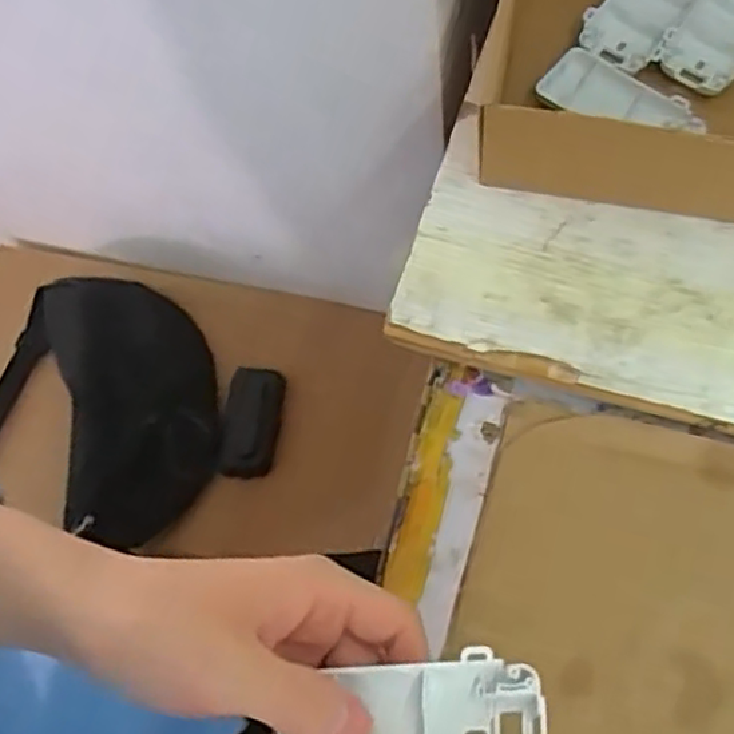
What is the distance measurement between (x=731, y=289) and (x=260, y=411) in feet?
1.74

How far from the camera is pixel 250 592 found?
1.059 ft

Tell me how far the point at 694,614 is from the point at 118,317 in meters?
0.66

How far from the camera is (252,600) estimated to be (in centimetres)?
32.1

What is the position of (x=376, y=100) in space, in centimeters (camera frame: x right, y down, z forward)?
(1.0, -19.5, 59.0)

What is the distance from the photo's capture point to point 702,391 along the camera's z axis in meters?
0.39

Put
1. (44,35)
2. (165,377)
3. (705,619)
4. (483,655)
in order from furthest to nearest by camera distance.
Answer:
(165,377)
(44,35)
(705,619)
(483,655)

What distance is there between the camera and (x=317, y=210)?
0.73m

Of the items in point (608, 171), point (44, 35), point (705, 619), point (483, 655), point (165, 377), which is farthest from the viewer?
point (165, 377)

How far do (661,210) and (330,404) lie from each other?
1.766ft

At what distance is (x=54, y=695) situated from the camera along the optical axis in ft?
1.61

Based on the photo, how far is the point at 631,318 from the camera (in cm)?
40.9

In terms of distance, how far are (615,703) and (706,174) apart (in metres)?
0.26

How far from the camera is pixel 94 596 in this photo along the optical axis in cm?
32.5

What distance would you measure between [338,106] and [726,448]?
381 millimetres

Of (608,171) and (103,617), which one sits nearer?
(103,617)

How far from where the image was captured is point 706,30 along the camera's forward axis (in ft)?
1.53

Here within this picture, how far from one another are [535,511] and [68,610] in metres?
0.20

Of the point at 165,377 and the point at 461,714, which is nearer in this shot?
the point at 461,714

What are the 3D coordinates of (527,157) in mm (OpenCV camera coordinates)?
(86, -112, 420)

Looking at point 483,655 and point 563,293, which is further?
point 563,293

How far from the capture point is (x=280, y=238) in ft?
2.57

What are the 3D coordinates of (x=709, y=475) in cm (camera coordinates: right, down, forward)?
(17.1, 5.4, 38.8)
